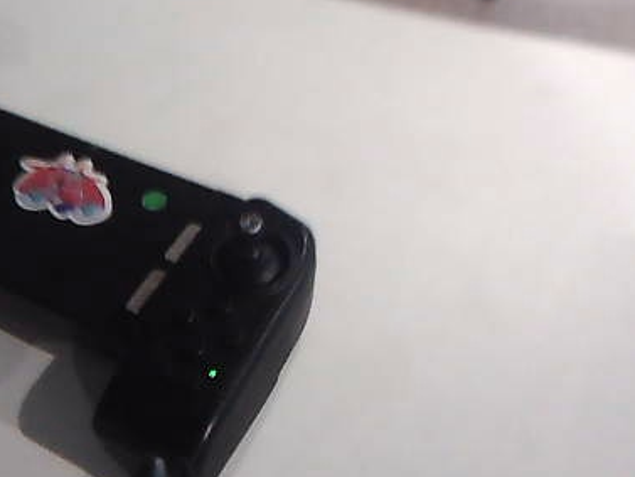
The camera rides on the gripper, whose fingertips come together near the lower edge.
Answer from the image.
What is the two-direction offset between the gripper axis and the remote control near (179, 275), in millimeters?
left: 14 millimeters; down: 94 millimeters

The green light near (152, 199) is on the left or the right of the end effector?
left

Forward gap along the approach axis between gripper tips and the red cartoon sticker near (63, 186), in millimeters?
202 millimeters

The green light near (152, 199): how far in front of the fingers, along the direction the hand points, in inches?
7.7 inches

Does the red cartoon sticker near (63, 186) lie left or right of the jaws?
left

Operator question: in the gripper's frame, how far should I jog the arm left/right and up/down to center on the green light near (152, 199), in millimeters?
left: 29 millimeters; down: 90 millimeters

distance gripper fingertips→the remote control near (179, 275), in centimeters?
18.0 centimeters

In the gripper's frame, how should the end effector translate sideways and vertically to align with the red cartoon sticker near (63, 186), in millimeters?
left: 66 millimeters; down: 89 millimeters

